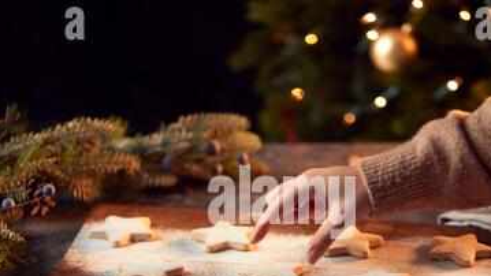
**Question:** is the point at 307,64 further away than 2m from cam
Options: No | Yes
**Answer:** Yes

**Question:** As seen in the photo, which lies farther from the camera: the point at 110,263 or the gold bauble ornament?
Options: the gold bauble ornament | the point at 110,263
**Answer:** the gold bauble ornament

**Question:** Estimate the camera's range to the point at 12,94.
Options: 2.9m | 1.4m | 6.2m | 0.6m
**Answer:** 2.9m

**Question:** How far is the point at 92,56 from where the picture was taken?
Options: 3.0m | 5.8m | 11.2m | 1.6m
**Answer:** 3.0m

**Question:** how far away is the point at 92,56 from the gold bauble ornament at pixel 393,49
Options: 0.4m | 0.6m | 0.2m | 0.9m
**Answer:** 0.9m

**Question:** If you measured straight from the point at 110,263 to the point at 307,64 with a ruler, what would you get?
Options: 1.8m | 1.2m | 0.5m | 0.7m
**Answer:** 1.2m

